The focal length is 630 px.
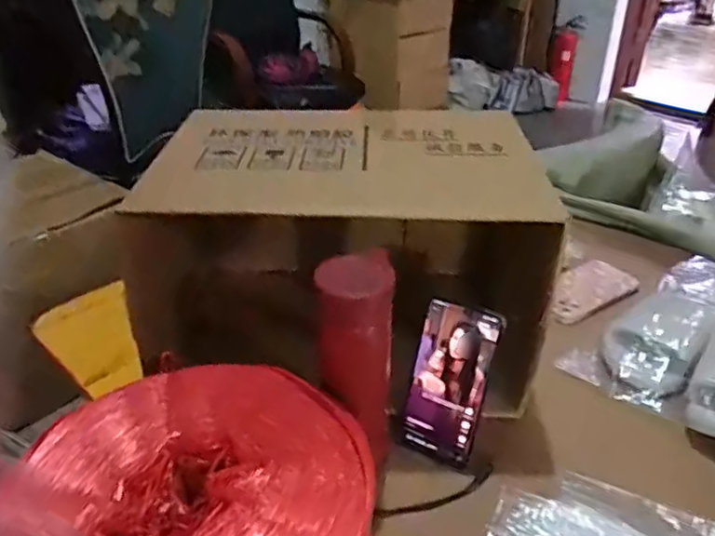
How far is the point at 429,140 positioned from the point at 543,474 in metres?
0.375

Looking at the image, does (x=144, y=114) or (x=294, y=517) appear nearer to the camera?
(x=294, y=517)

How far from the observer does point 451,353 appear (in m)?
0.612

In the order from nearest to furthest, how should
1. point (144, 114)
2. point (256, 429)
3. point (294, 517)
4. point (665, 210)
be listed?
point (294, 517) → point (256, 429) → point (665, 210) → point (144, 114)

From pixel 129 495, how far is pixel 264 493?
0.325 feet

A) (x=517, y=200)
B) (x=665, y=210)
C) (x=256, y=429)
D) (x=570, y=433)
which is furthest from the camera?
(x=665, y=210)

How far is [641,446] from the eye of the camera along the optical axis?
0.696 metres

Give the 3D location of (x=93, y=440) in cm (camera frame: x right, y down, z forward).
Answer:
(-20.7, 13.6, 49.5)

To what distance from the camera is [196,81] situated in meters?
1.990

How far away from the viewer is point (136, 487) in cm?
46.7

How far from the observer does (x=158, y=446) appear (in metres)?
0.498

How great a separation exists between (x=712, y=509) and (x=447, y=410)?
0.292 meters

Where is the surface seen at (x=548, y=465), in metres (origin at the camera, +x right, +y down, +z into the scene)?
(0.195, 0.202, 0.642)

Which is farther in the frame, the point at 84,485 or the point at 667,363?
the point at 667,363

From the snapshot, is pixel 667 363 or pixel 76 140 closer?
pixel 667 363

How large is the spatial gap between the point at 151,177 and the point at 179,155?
0.180ft

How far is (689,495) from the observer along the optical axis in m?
0.658

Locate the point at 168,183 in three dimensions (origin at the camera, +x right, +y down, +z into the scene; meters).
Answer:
(-0.186, -0.083, 0.619)

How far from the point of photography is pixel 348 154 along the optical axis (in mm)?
678

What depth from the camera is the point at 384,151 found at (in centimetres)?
68.2

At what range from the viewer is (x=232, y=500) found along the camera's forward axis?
449 mm

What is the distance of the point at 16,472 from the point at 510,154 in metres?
0.545

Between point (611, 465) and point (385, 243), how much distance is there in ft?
1.335
